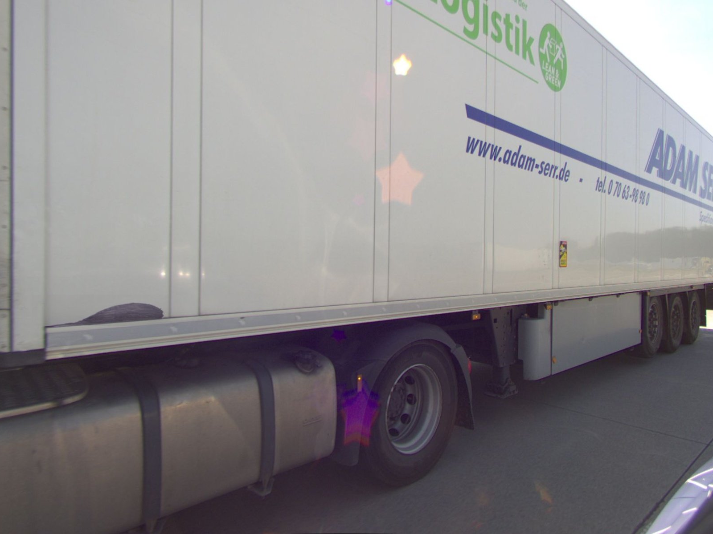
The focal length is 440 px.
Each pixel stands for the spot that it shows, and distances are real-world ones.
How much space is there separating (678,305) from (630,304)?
241cm

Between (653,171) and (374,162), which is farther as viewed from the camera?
(653,171)

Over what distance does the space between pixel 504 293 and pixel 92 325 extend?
9.34 ft

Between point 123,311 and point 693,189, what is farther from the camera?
point 693,189

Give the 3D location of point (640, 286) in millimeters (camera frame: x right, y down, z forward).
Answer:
(3745, 244, 5939)

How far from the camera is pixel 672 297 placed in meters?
7.49

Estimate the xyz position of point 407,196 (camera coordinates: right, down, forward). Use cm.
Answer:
(33, -44, 289)

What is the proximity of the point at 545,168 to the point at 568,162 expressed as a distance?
0.53m

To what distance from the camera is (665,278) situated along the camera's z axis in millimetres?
6658

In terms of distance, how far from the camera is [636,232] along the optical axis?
579 cm

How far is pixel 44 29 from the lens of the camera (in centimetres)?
159

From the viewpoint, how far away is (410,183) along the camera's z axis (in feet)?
9.55

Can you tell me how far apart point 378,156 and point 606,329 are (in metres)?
4.16

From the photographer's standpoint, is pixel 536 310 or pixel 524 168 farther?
pixel 536 310

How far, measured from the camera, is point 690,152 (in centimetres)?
766

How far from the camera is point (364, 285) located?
8.64ft

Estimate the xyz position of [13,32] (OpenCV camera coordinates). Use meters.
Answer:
(-1.22, -0.80, 1.53)

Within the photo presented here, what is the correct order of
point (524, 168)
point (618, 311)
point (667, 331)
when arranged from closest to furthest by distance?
1. point (524, 168)
2. point (618, 311)
3. point (667, 331)

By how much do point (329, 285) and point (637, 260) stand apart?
514 centimetres

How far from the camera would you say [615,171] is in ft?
17.3

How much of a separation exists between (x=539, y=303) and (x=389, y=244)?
259 cm

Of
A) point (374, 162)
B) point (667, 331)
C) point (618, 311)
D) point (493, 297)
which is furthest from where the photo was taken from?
point (667, 331)

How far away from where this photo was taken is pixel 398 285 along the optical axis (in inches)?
111
